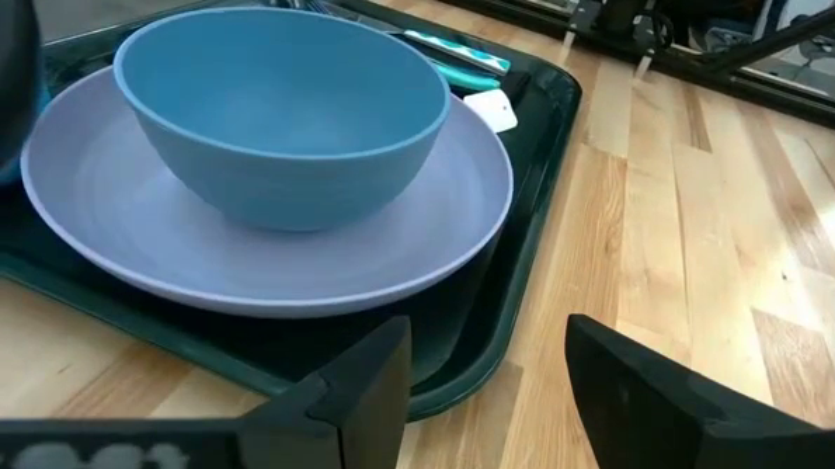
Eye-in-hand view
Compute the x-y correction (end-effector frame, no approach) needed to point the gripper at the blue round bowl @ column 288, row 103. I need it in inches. left by 4.5 inches, then up by 1.9 inches
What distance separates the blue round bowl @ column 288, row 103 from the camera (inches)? 11.3 inches
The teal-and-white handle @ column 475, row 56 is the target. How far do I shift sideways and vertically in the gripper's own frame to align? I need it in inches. right by 0.5 inches, then up by 3.5 inches
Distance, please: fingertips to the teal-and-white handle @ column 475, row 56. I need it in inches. 16.4 inches
